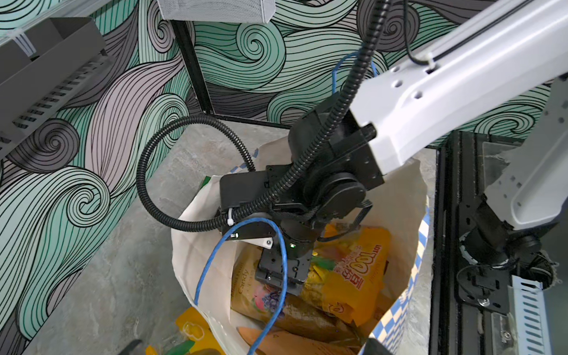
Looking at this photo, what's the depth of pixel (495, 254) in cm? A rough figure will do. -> Around 47 cm
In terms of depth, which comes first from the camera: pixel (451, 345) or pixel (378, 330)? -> Pixel (378, 330)
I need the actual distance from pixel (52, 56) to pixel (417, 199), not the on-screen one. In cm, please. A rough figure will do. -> Around 50 cm
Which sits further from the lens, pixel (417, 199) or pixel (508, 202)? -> Pixel (508, 202)
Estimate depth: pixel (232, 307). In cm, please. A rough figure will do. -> Around 45 cm
